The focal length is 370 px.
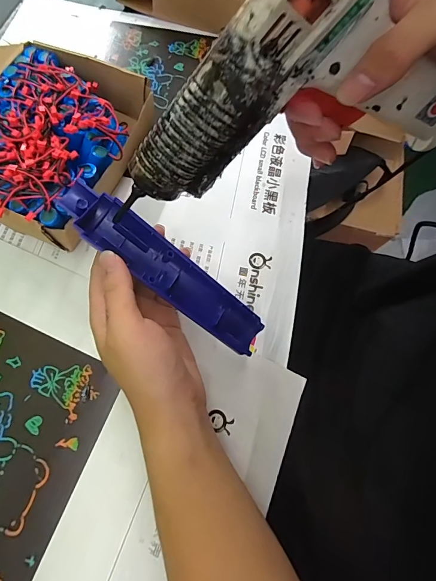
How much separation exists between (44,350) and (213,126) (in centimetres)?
21.5

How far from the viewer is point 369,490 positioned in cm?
40.1

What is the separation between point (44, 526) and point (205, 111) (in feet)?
0.93

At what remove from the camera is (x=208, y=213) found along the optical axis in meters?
0.33

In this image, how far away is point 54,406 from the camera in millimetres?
276

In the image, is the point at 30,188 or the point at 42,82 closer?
the point at 30,188

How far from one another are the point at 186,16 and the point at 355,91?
305 mm

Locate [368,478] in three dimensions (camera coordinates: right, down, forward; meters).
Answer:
(0.134, 0.168, 0.404)

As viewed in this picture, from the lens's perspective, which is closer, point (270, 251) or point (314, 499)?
point (270, 251)

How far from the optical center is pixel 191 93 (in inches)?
6.94

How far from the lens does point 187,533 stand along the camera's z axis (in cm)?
22.3

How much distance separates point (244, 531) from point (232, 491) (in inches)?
0.72

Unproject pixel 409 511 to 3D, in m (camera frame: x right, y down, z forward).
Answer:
(0.159, 0.182, 0.382)

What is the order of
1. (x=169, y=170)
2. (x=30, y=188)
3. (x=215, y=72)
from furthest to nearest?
1. (x=30, y=188)
2. (x=169, y=170)
3. (x=215, y=72)

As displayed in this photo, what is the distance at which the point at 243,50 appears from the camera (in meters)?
0.16

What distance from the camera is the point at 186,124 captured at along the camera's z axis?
7.20 inches

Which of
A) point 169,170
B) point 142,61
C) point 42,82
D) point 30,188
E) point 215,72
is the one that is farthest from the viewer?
point 142,61

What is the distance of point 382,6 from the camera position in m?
0.16

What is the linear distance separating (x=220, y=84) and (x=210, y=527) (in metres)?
0.23

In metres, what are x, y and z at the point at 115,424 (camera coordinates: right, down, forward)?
(-0.079, 0.095, 0.284)

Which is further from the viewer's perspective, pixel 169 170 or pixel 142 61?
pixel 142 61

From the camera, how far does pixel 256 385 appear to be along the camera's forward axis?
302 mm

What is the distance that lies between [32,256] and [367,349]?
34.5 cm
